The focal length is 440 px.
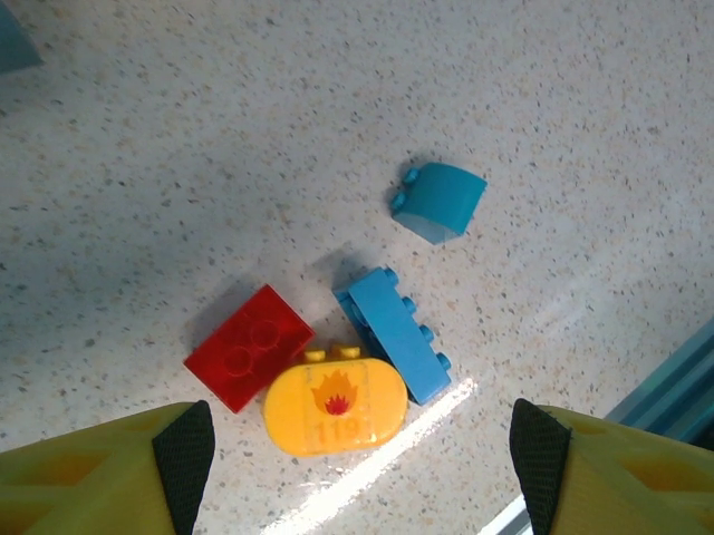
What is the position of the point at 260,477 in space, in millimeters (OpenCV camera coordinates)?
(-45, 99, 203)

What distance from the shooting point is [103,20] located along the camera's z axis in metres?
0.205

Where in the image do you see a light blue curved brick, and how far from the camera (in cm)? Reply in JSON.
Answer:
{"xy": [441, 201], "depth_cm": 21.2}

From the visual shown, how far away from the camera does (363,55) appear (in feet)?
0.783

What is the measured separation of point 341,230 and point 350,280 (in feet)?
0.087

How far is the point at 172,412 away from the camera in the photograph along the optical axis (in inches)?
3.21

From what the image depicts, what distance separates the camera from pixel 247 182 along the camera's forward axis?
0.706 feet

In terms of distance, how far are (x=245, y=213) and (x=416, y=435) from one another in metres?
0.143

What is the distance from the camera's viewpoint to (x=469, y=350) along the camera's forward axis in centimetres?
23.7

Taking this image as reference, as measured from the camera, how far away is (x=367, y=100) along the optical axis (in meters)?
0.237

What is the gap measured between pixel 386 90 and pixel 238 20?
8.5 cm

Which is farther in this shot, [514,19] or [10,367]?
[514,19]

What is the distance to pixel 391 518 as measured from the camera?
0.711ft

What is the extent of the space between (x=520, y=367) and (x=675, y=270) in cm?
13.4

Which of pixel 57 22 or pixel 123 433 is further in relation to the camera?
pixel 57 22

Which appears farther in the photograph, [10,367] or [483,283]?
[483,283]

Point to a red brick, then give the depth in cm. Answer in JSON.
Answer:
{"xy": [249, 348], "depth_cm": 18.7}

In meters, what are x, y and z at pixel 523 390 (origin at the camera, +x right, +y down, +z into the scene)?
(0.094, 0.070, 0.244)

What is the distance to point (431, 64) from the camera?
250 millimetres
